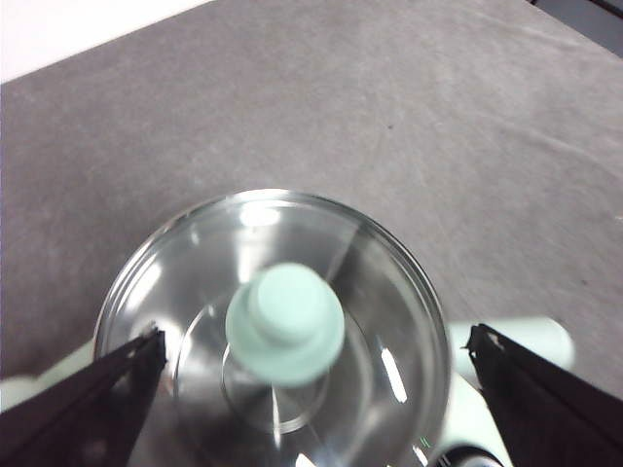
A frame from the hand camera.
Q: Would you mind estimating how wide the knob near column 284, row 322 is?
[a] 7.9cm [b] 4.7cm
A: b
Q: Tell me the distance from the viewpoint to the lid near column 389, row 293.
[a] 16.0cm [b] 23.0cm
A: b
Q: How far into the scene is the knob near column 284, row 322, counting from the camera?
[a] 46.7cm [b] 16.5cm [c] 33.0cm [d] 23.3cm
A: b
